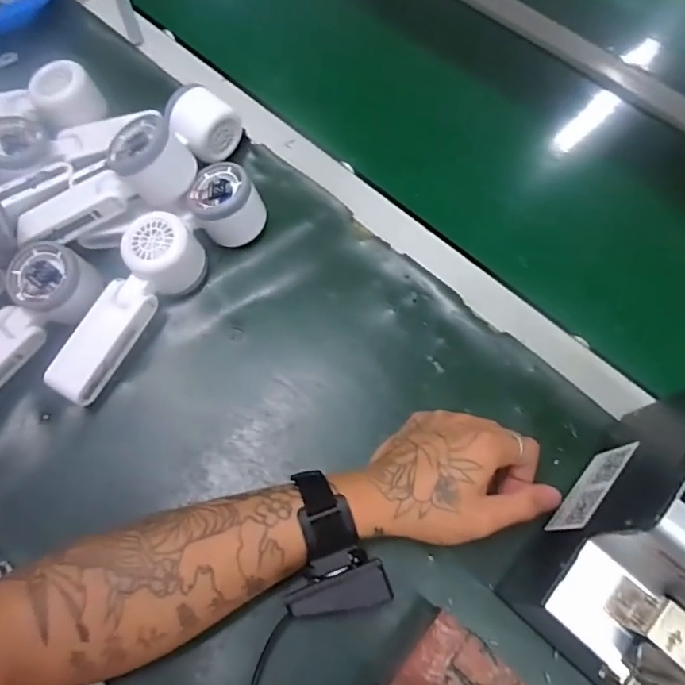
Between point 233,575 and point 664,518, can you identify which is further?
point 233,575

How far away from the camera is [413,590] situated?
38.8cm

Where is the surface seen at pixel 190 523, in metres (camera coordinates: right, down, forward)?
(-0.101, 0.119, 0.344)

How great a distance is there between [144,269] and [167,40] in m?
0.320

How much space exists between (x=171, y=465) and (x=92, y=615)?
0.120 meters

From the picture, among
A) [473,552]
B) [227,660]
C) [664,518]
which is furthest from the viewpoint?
[473,552]

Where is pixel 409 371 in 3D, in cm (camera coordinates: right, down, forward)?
(5.7, 2.4, 45.6)

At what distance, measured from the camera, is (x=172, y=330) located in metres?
0.448

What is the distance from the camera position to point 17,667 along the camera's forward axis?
10.85 inches

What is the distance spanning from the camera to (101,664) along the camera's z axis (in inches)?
12.26

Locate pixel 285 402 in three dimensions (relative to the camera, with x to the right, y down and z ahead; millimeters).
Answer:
(-49, 50, 440)

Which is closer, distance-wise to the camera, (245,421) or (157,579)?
(157,579)

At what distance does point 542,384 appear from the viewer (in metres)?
0.448

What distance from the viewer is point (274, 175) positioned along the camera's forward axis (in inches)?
19.97

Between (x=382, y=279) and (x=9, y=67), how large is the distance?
1.511ft

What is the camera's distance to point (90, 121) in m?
0.490

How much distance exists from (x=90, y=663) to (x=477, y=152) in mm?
875

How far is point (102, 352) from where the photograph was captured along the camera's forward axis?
0.403 m

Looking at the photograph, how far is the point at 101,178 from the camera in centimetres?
44.3

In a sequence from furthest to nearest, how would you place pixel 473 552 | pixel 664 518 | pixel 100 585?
pixel 473 552, pixel 100 585, pixel 664 518

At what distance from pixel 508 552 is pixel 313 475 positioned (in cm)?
16.0

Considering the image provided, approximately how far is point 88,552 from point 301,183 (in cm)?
35.5

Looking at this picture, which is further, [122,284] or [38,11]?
[38,11]
